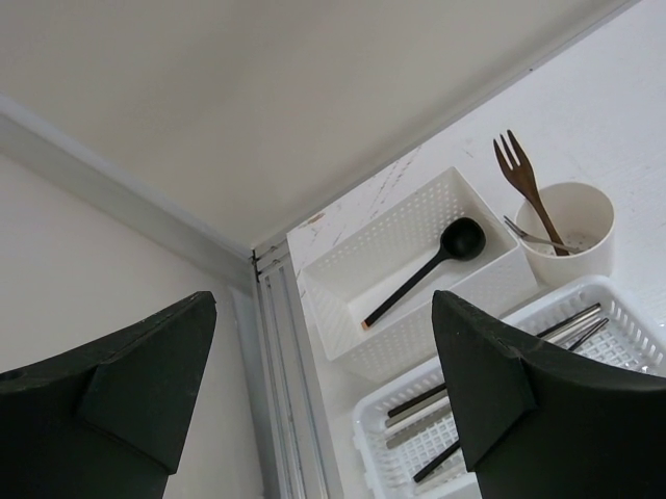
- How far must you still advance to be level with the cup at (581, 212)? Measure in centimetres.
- 18.1 centimetres
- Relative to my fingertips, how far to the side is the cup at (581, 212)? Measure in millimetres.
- right: 231 millimetres
